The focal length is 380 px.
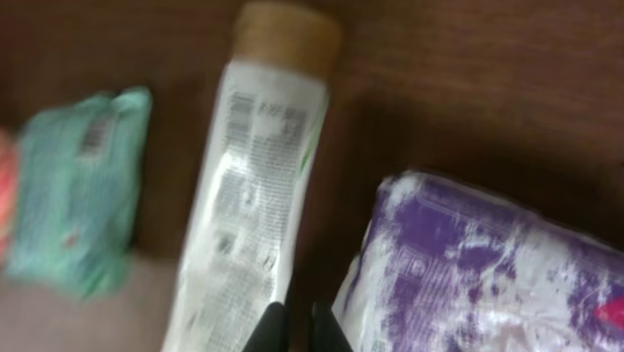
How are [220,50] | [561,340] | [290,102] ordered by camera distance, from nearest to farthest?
[561,340], [290,102], [220,50]

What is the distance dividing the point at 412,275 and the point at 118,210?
16.3 cm

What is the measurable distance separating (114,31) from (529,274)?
257 mm

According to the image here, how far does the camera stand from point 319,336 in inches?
2.89

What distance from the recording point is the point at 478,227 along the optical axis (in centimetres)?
12.9

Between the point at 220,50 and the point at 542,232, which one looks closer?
the point at 542,232

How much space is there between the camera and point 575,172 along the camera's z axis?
0.173 meters

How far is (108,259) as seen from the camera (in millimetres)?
207

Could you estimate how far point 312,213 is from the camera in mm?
205

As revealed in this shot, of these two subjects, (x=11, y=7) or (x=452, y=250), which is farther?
(x=11, y=7)

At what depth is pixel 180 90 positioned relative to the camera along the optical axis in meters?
0.223

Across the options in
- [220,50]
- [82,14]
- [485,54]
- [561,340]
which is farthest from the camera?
[82,14]

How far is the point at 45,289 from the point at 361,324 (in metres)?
0.244

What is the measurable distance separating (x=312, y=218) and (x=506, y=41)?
12.6 cm

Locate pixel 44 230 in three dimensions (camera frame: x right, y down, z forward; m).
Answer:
(-0.143, 0.029, 0.191)

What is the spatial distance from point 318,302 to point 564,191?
0.430 feet

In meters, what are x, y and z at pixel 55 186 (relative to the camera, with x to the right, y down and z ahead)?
(-0.137, 0.006, 0.192)

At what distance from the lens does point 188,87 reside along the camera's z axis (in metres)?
0.222

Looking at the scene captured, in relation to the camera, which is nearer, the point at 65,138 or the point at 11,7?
the point at 65,138

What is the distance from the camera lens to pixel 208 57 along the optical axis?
0.713ft

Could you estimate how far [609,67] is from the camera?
6.64 inches

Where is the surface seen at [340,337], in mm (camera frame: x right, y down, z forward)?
(5, 31, 73)
